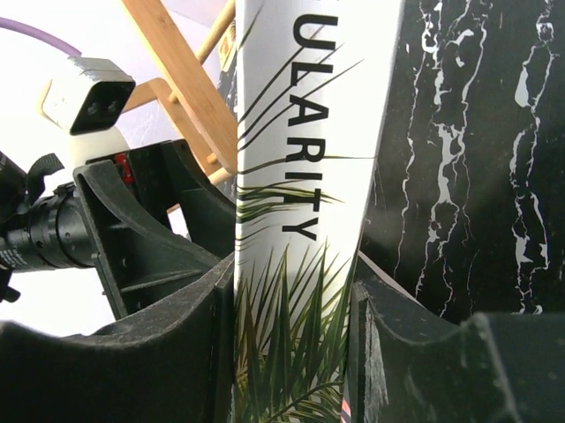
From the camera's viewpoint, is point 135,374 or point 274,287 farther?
point 274,287

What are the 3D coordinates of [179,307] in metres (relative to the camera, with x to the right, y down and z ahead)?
(-0.023, 0.022, 0.089)

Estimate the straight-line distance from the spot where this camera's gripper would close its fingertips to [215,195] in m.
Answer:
0.167

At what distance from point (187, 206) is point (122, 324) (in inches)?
9.33

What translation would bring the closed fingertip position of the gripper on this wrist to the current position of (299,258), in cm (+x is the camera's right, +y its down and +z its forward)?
(0.1, -0.7, -4.7)

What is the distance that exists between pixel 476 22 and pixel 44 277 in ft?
2.838

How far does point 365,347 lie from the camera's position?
0.074 metres

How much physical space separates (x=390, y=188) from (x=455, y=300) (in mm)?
112

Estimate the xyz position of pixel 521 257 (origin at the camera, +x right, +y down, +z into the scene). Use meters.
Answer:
(0.135, 0.026, 0.205)

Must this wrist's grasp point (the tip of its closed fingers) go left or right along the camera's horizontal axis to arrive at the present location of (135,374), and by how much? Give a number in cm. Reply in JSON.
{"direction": "left", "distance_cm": 2.4}

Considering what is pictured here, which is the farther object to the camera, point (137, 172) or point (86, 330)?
point (86, 330)

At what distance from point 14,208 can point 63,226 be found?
0.113 feet

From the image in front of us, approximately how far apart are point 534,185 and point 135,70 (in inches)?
34.77

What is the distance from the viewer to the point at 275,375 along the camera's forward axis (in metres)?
0.112

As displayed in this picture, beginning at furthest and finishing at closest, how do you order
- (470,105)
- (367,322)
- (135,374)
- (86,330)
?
(86,330) → (470,105) → (367,322) → (135,374)

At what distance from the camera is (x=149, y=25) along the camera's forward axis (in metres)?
0.310

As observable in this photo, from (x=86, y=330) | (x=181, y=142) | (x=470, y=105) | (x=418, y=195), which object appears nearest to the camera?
(x=470, y=105)

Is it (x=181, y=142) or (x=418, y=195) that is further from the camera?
(x=181, y=142)

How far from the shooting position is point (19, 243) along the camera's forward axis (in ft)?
0.914

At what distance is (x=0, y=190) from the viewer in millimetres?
259

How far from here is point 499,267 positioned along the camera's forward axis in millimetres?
216

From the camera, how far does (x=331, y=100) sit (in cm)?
8.8

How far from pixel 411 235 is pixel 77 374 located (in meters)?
0.267

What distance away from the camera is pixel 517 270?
205 mm

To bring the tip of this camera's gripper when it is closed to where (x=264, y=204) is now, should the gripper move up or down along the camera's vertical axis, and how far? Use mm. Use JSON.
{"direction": "up", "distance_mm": 21}

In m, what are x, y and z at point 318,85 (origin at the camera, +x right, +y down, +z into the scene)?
(0.008, -0.029, 0.087)

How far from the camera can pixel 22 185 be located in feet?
0.892
